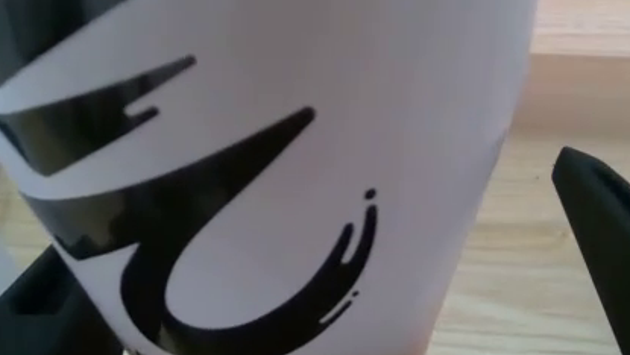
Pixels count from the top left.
The camera is separated from the spot at pixel x=603, y=6 by thirty-seven centimetres.
The spot at pixel x=626, y=67 lies at a distance from the spot at pixel x=522, y=228 of about twenty-one centimetres.
Of the pair the spot at pixel x=595, y=99 and the spot at pixel x=541, y=197, the one farther out is the spot at pixel x=595, y=99.
